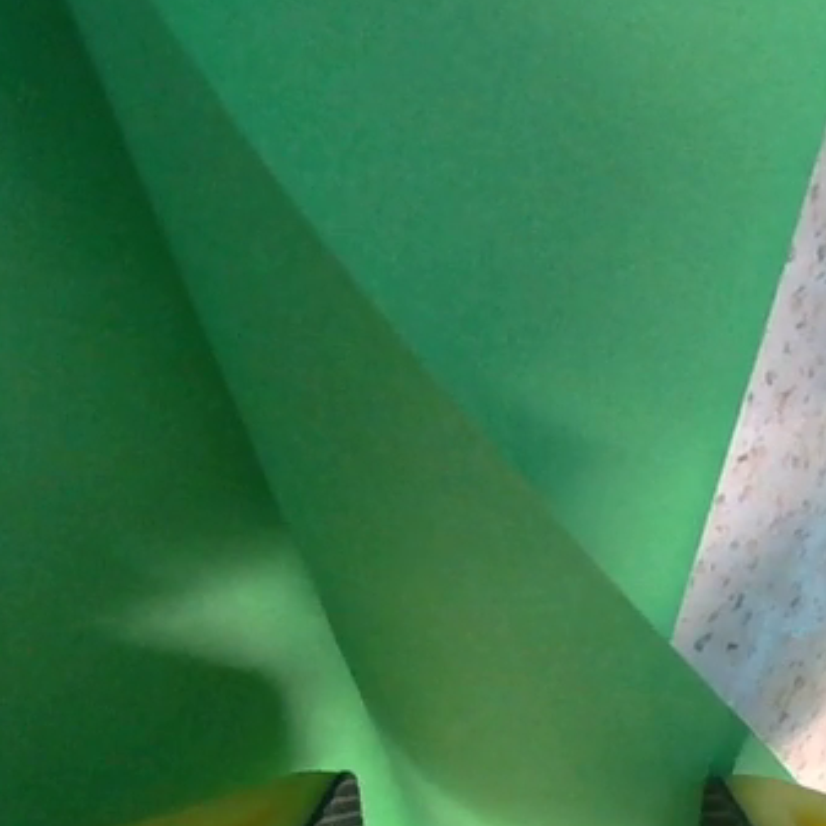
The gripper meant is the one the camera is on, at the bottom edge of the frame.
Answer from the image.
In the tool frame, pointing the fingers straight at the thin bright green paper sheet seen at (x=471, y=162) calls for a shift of 0.2 inches left and 2.3 inches up.
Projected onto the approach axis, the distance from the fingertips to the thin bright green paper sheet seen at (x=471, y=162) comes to 0.6 inches.
